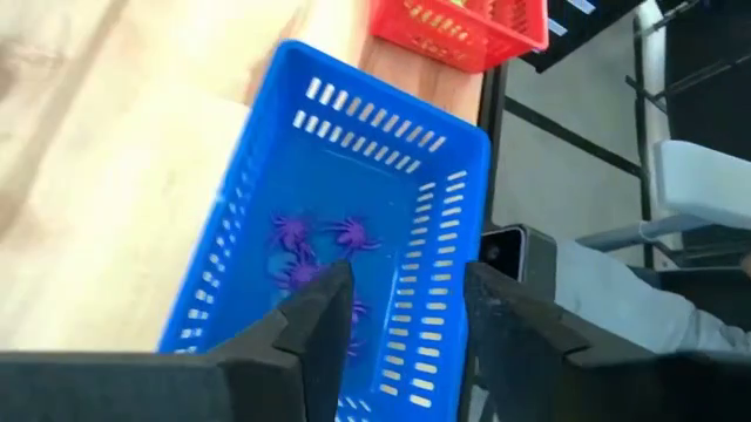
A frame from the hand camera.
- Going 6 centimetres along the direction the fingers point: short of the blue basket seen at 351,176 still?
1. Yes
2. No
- 1
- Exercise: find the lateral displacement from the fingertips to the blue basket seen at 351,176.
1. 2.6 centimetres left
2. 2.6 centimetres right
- 1
